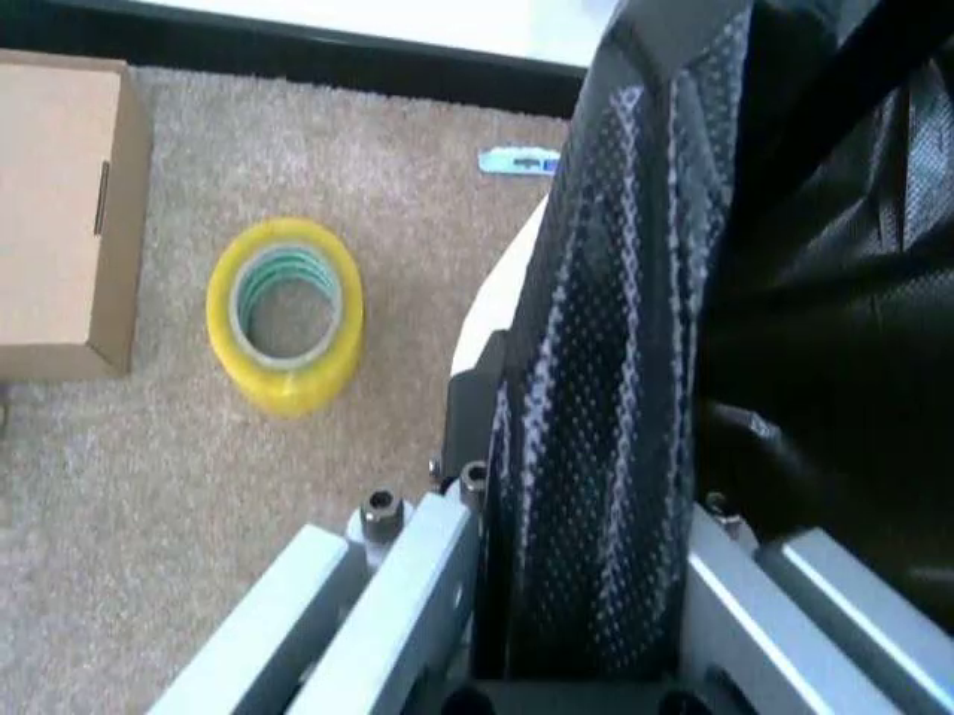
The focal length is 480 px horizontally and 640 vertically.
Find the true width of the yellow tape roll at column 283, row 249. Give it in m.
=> approximately 0.120 meters
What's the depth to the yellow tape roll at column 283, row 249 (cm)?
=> approximately 40.5 centimeters
